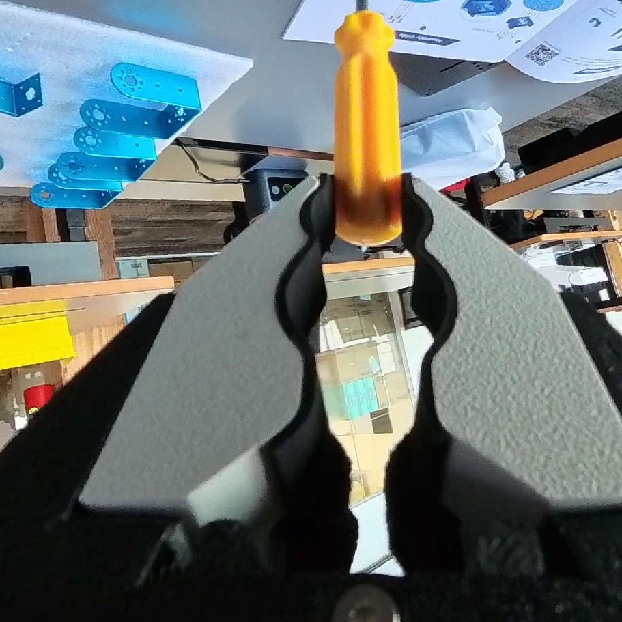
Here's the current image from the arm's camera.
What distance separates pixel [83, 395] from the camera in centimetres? 8.3
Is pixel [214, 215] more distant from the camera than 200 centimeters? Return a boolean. true
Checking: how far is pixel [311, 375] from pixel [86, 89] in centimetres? 38.7
